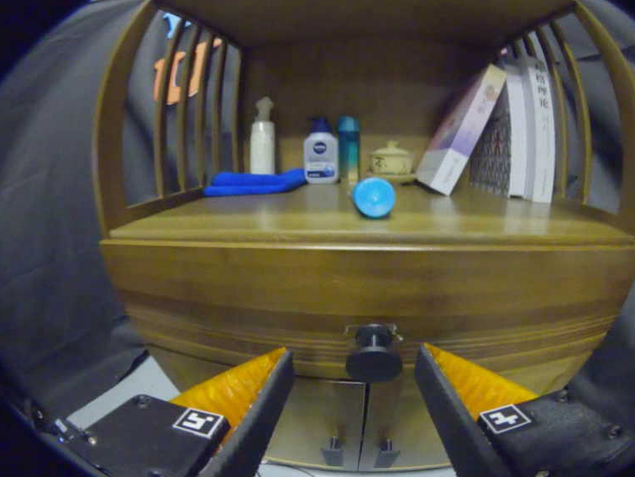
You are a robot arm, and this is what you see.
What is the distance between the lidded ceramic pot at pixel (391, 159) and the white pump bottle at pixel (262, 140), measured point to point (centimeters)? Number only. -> 23
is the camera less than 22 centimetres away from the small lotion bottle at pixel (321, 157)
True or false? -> False
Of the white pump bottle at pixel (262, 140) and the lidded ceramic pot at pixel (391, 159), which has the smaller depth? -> lidded ceramic pot
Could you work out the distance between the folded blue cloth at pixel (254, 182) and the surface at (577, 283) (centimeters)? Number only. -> 41
